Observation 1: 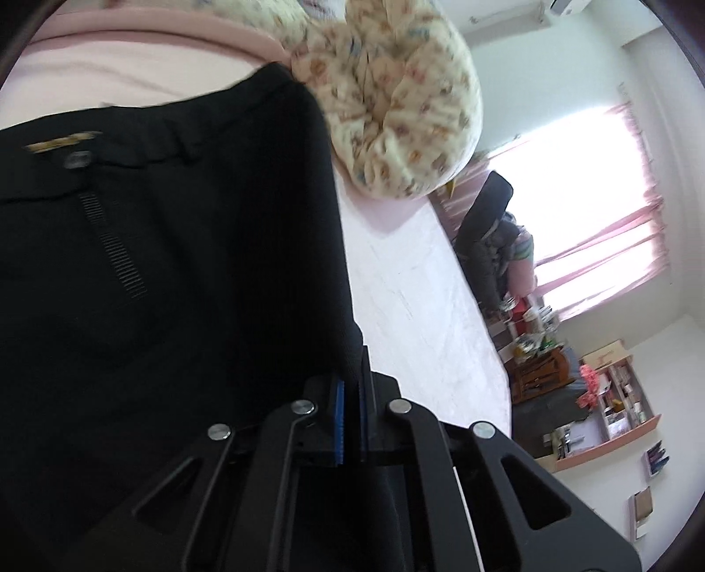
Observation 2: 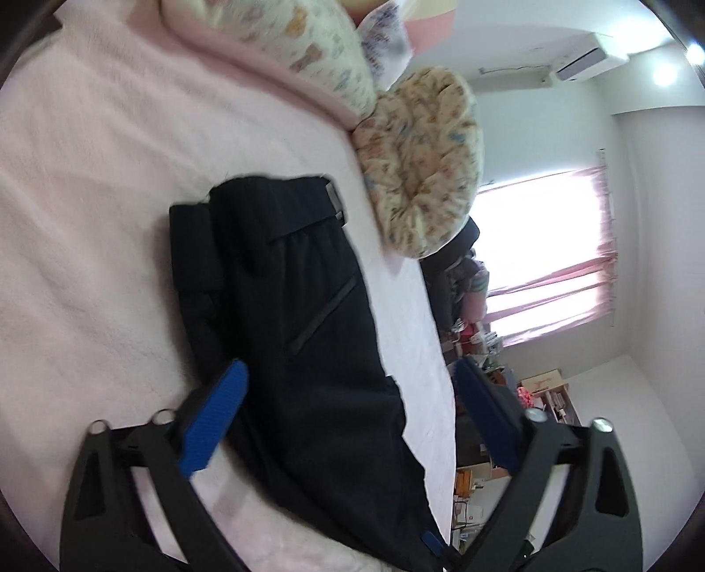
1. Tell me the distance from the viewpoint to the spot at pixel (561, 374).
2.68m
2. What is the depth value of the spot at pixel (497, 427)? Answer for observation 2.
0.07m
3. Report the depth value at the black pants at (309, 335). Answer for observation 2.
0.18m
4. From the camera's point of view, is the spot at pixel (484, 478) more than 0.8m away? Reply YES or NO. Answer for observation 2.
YES
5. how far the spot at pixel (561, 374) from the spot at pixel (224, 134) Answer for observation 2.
4.04m
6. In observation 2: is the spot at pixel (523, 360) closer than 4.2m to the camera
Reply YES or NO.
YES
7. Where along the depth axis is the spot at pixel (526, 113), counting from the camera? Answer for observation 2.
1.80m
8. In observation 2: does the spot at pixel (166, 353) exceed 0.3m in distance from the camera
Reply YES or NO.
NO
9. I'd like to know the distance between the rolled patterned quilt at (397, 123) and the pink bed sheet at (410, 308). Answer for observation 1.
0.34m
